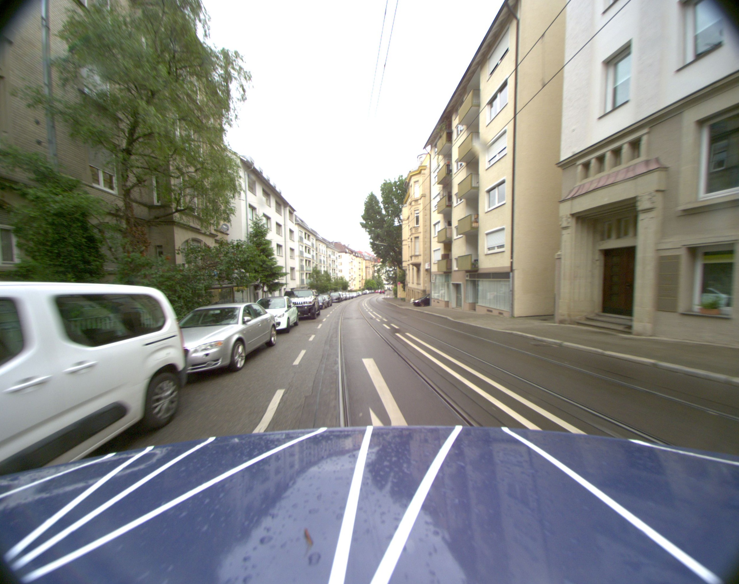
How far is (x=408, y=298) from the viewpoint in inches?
1720

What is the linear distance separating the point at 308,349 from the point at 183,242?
36.1 ft

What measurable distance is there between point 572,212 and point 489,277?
696cm

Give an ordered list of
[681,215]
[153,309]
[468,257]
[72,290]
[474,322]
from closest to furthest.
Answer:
[153,309] < [681,215] < [72,290] < [474,322] < [468,257]

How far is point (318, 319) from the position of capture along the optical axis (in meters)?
17.4

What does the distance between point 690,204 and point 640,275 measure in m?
2.03

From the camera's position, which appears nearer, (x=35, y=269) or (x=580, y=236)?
(x=35, y=269)

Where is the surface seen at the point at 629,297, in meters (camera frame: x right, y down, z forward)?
(8.94, 0.18, 9.03)

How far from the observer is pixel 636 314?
7755 millimetres

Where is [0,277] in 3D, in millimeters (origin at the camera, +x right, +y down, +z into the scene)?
(-10524, -420, 7548)

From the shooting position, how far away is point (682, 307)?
688cm

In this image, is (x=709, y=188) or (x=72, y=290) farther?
(x=72, y=290)

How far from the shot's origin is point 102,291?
9.24 meters

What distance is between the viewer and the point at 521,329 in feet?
34.6

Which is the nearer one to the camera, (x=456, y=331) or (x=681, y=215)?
(x=681, y=215)

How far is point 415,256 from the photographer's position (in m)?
33.1

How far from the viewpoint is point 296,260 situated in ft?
140

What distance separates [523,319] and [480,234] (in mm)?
6442

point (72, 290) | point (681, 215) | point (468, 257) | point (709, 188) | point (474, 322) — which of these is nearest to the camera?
point (681, 215)

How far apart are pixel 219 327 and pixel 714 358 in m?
12.2

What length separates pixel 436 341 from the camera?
877cm

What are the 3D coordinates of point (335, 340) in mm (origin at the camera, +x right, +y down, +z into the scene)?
(-1153, 1668, 9064)

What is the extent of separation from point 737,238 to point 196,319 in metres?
13.0
